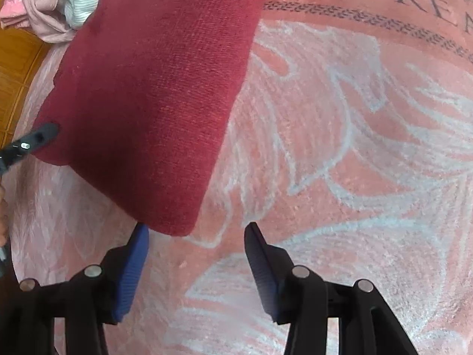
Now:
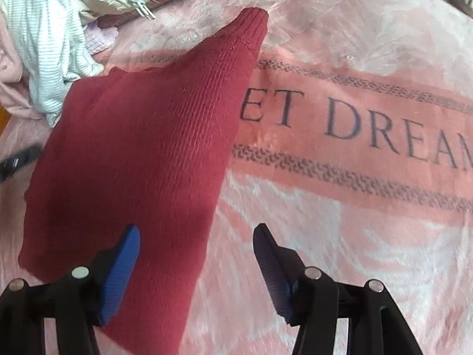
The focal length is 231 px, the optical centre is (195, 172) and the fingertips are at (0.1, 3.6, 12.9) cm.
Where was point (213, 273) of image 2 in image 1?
[245, 111]
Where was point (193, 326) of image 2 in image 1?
[218, 182]
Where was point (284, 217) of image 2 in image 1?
[319, 50]
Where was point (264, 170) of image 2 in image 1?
[294, 15]
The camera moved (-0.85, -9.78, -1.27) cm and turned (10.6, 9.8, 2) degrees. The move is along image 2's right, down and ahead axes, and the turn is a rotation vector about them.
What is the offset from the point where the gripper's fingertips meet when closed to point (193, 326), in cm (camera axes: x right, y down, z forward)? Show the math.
In image 1: (218, 182)
Lens distortion: too large to triangulate
Depth by eye ≈ 16.8 cm
Right of the camera ≈ -0.2 cm
Down from the camera ≈ 13.4 cm
Offset = (right, down, depth) - fingertips = (-0.2, 13.4, 16.8) - (0.1, 3.6, 12.9) = (-0.3, 9.8, 3.9) cm
Between the fingers? no
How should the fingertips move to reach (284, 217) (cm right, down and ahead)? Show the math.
In image 1: (319, 50)
Lens distortion: too large to triangulate
Depth by eye ≈ 16.9 cm
Right of the camera ≈ 6.9 cm
Down from the camera ≈ 3.6 cm
Offset = (right, down, depth) - fingertips = (6.9, 3.6, 16.9) - (0.1, 3.6, 12.9) = (6.8, 0.0, 4.0) cm
Between the fingers? no
